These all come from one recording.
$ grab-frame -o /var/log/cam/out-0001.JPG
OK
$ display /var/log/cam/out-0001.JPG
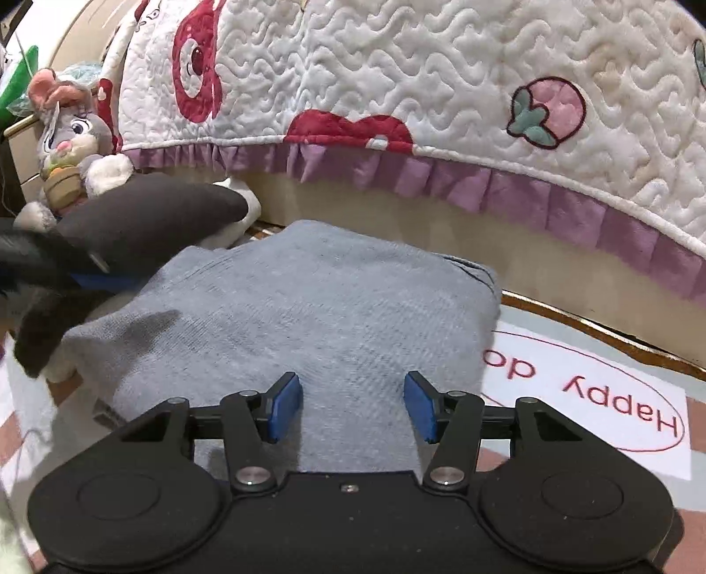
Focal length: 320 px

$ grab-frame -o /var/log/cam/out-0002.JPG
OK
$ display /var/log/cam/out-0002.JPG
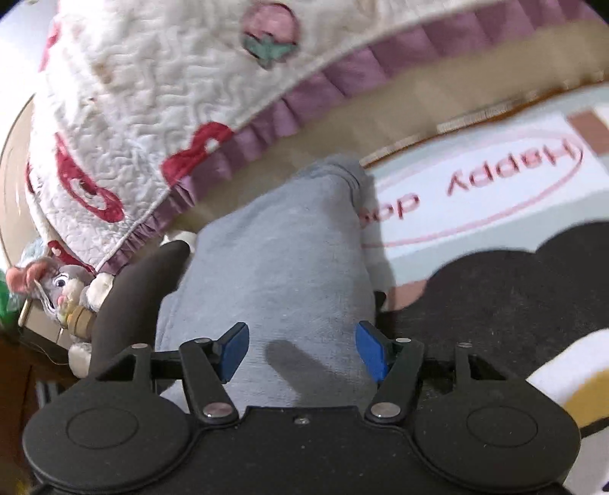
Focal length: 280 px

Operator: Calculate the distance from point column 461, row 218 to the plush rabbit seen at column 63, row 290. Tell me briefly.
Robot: Close to 93.0 cm.
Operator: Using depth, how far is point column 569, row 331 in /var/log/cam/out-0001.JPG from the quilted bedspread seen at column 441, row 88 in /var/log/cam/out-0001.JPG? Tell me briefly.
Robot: Close to 26.7 cm.
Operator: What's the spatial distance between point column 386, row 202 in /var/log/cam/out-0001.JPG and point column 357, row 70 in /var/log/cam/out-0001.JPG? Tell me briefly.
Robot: Close to 15.3 cm.
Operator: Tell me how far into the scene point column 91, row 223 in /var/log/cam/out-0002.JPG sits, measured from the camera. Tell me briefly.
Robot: Estimated at 59.2 cm.
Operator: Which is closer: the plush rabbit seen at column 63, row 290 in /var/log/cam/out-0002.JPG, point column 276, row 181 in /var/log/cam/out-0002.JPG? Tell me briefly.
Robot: Should be point column 276, row 181 in /var/log/cam/out-0002.JPG.
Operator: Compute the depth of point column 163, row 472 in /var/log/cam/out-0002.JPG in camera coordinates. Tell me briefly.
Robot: Depth: 3.7 cm.
